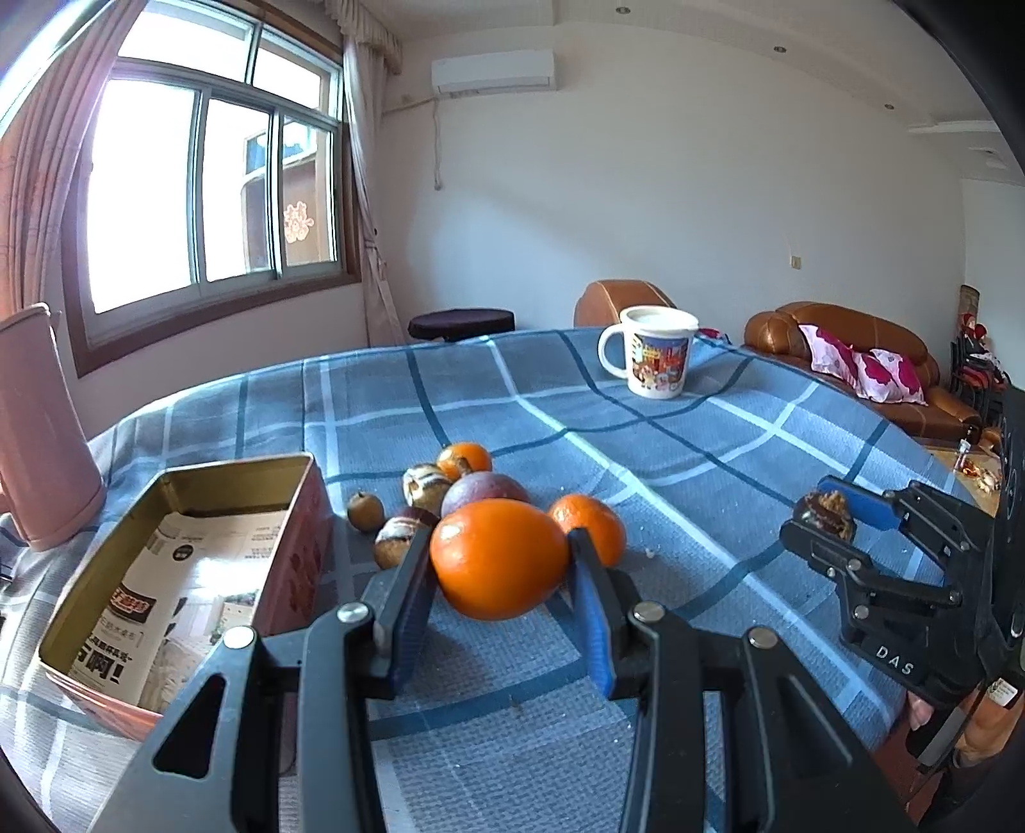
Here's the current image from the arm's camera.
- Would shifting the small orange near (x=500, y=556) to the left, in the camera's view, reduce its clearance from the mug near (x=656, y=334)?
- no
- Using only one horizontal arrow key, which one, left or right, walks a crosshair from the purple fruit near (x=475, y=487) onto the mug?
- right
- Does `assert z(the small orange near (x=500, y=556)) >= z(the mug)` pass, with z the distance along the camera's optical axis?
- no
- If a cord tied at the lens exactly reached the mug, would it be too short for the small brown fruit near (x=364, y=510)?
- no
